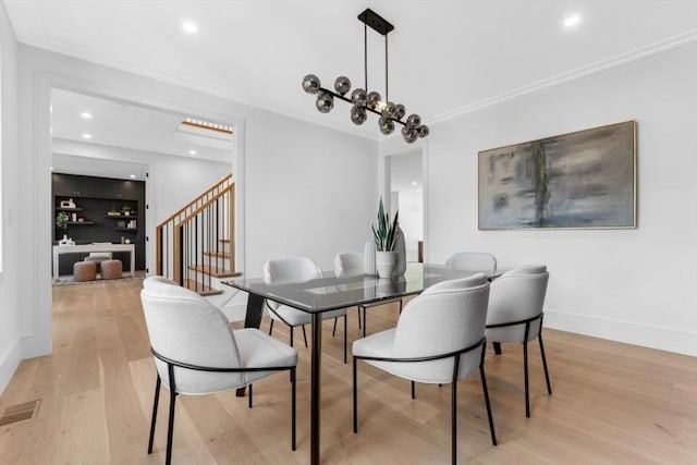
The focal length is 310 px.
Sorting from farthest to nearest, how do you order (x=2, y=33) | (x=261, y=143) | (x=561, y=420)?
1. (x=261, y=143)
2. (x=2, y=33)
3. (x=561, y=420)

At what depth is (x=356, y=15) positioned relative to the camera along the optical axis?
2256 millimetres

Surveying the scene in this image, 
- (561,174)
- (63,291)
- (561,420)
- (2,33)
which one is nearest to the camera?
(561,420)

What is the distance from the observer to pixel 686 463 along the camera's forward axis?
1.34 meters

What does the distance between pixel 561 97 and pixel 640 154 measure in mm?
900

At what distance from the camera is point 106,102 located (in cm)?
418

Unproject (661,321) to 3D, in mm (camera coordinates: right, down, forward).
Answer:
(2640, 753, 2637)

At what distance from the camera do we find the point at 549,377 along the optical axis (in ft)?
7.01

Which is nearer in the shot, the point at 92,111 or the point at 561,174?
the point at 561,174

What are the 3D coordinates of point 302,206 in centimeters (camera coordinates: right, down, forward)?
(-63, -35, 424)

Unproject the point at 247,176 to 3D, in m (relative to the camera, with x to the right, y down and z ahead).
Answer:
(-1.19, -0.66, 3.70)

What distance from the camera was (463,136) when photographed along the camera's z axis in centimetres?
398

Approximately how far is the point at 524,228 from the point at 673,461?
236 cm

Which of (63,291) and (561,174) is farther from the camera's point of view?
(63,291)

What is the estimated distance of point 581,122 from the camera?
304 cm

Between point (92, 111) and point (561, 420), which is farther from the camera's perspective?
point (92, 111)

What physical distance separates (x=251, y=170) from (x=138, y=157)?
4048mm

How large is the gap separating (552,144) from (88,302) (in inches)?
242

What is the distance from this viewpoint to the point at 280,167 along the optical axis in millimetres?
3996

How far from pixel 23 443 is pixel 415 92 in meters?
4.00

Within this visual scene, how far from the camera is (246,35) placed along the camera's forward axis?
8.16 ft

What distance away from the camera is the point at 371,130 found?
189 inches

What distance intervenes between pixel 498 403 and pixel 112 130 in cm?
646
